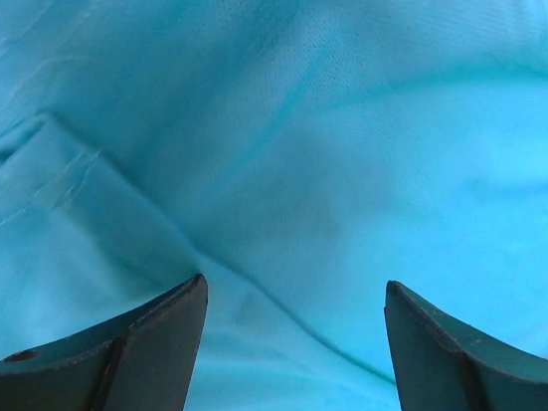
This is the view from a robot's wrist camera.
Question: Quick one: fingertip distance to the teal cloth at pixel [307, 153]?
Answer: About 5.4 centimeters

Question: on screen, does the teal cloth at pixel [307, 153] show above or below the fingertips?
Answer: Above

